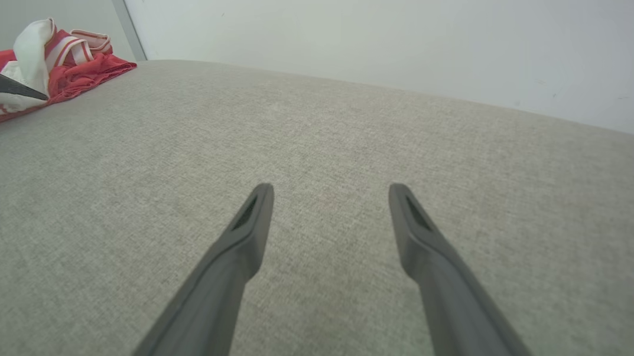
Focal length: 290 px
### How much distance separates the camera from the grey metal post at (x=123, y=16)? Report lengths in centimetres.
About 79.9 centimetres from the camera.

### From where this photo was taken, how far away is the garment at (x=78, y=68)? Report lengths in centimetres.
36.1 centimetres from the camera.

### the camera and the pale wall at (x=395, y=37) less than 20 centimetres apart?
No

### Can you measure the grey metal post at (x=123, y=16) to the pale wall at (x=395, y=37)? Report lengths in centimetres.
Approximately 78.9 centimetres.

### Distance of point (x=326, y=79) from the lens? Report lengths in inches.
It's roughly 13.6 inches from the lens.

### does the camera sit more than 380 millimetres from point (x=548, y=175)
No

